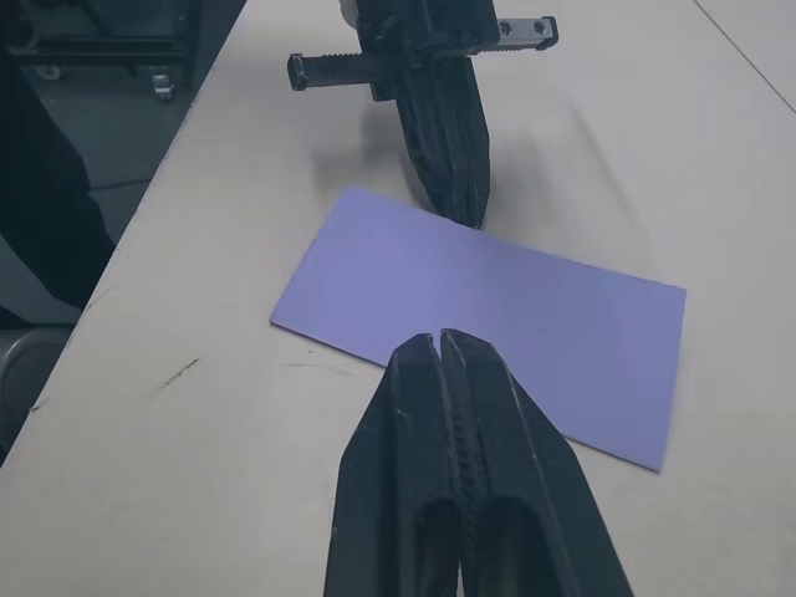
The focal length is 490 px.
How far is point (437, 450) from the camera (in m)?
0.063
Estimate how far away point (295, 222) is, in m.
0.208
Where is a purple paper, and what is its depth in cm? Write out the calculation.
Pixel: (424, 261)
Opposite edges: (313, 243), (674, 382)
Apparent size = sqrt((674 - 313)**2 + (382 - 243)**2) = 387 px
Physical size ~ 14.6 cm
Depth = focal length * physical size / apparent size = 490 * 14.6 / 387 = 18.5 cm
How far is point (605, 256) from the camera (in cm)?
20.8
